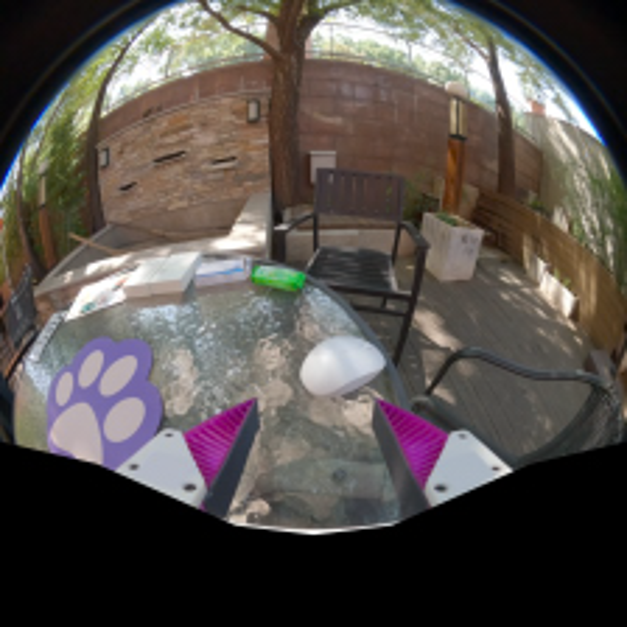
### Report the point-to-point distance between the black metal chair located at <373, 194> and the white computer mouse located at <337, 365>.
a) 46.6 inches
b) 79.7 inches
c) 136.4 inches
a) 46.6 inches

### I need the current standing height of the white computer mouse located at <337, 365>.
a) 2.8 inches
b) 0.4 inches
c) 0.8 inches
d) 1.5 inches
d) 1.5 inches

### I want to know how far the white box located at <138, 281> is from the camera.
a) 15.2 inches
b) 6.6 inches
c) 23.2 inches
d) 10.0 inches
a) 15.2 inches

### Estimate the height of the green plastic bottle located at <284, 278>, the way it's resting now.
0.7 inches

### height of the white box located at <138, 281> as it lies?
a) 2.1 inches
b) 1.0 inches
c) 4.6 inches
b) 1.0 inches

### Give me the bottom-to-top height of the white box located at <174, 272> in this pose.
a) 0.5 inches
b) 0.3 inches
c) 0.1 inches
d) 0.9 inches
d) 0.9 inches

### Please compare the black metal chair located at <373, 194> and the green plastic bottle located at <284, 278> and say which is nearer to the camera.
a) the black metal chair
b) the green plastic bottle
b) the green plastic bottle

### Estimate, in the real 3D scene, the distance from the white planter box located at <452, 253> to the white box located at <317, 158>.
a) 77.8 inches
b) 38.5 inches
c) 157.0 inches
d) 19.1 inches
a) 77.8 inches

